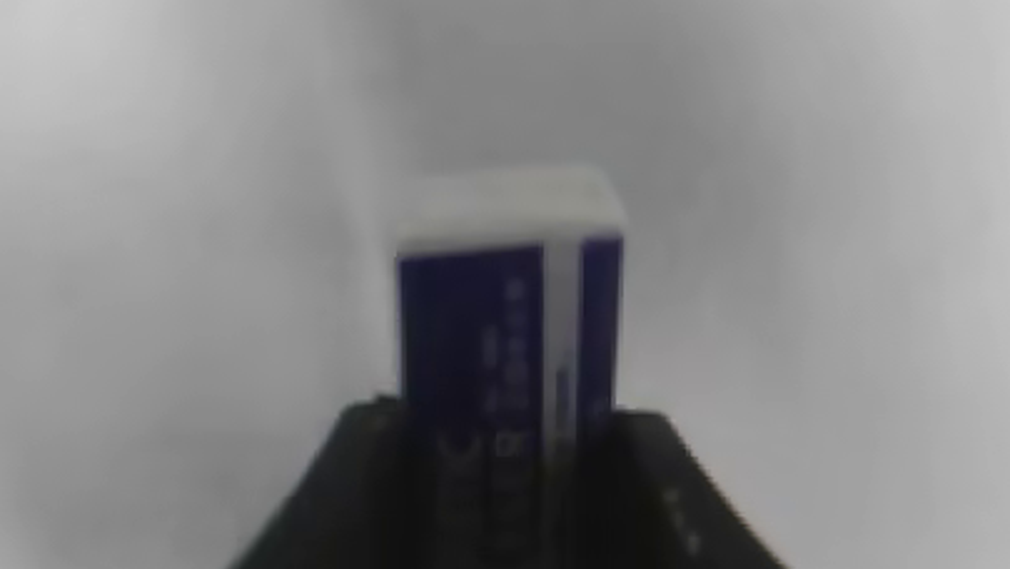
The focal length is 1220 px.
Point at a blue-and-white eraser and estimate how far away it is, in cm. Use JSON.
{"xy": [507, 253], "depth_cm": 10.6}
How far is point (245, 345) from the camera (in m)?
0.159
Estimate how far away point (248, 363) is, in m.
0.160
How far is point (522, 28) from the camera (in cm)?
15.0
